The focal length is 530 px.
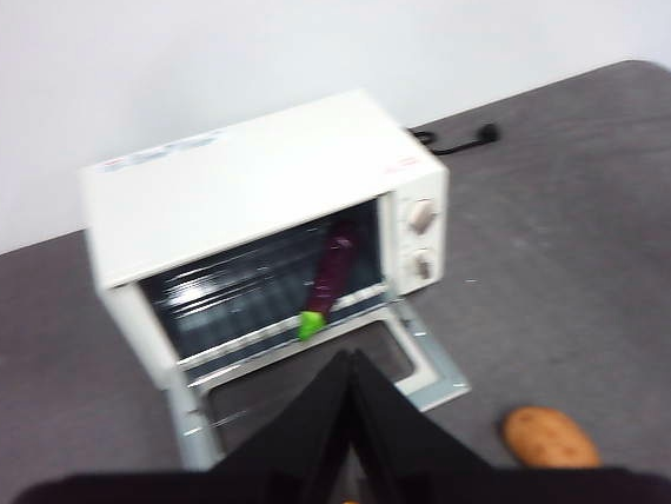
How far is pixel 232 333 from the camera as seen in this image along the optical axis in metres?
0.640

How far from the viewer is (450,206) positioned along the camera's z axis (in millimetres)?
830

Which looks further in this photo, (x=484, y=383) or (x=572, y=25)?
(x=572, y=25)

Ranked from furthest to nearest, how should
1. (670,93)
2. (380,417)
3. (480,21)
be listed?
(670,93)
(480,21)
(380,417)

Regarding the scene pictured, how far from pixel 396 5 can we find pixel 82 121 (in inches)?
19.69

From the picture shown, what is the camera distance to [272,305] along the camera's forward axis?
26.30 inches

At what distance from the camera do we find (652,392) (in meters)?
0.579

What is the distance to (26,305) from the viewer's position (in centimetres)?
76.4

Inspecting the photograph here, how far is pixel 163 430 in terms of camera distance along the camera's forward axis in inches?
23.82

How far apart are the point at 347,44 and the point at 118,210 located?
481mm

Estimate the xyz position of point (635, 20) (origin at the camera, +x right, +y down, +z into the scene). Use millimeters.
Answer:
(597, -461, 1061)

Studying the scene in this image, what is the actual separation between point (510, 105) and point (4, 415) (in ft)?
3.120

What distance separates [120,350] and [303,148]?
35.1 cm

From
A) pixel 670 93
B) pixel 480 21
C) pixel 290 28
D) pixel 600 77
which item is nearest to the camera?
pixel 290 28

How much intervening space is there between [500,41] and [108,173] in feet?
2.367

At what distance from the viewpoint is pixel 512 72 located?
102.3cm

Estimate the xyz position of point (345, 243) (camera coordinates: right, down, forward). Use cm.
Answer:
(1.1, -1.0, 60.8)

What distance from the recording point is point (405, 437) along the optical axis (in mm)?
86

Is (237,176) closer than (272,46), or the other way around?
(237,176)

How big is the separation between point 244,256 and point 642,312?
1.674 feet

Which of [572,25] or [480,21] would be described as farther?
[572,25]

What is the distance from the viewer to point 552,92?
1.046 meters

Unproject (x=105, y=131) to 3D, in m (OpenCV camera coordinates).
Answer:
(-0.334, -0.176, 0.793)
